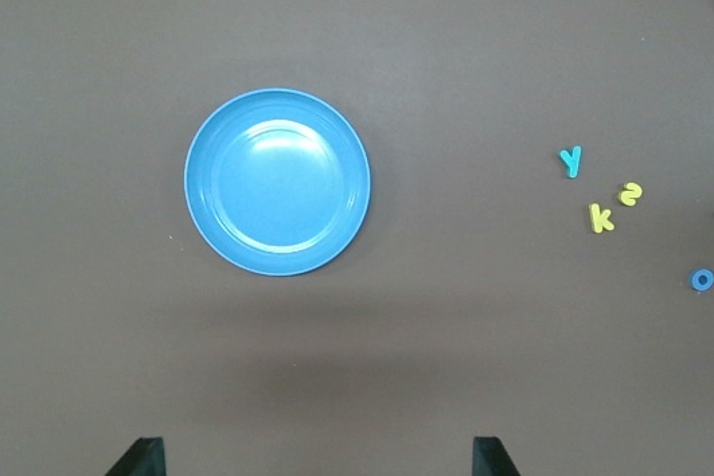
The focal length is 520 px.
teleop check: sideways distance from claw to the blue plate at [276, 166]? In cm, please.
=> Left: 7.5 cm.
How deep is the blue plate at [276, 166] relative to the fingertips, in the gripper's pointing direction? In cm, please.
=> 41.5 cm.
Find how much the blue plate at [276, 166] is above or below the end effector axis, per the wrist camera. In cm, please.
=> Up: 12.0 cm.
